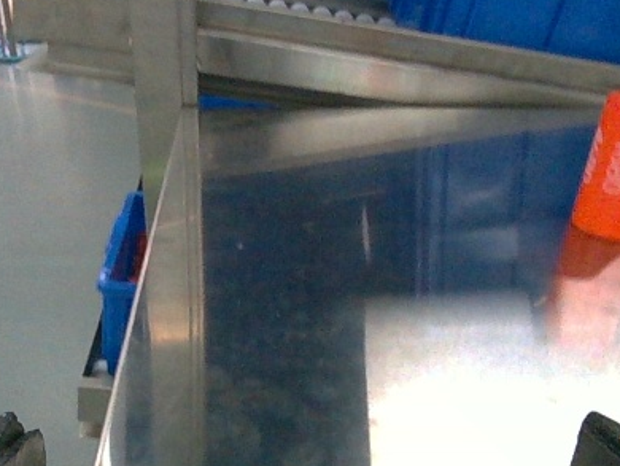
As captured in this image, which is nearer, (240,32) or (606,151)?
(606,151)

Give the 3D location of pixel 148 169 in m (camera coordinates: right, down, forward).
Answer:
(-0.180, -0.071, 0.706)

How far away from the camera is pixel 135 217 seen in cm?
110.9

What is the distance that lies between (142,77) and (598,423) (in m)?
0.633

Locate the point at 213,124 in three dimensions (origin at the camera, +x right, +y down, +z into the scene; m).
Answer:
(-0.095, -0.105, 0.628)

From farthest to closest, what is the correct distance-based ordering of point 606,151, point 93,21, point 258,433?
point 93,21
point 606,151
point 258,433

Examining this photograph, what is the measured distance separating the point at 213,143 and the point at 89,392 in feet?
1.673

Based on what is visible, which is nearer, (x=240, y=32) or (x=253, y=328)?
(x=253, y=328)

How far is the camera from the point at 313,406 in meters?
0.264

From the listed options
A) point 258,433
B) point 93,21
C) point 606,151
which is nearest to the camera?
point 258,433

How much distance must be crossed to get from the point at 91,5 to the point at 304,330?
1.669 ft

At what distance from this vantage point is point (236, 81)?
706 millimetres

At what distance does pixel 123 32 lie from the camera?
2.256ft

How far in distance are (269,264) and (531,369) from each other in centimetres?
15.5

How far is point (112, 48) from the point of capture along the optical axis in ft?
2.276

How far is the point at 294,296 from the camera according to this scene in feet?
1.137

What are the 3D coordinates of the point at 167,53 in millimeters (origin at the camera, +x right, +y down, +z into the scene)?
(-146, -183, 659)

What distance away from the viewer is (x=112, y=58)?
2.297ft

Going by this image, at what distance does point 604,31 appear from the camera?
81.3 cm

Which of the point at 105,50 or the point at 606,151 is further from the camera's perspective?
the point at 105,50

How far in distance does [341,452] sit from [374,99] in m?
0.542

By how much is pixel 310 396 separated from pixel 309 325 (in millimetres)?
58

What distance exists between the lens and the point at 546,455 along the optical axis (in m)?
0.248
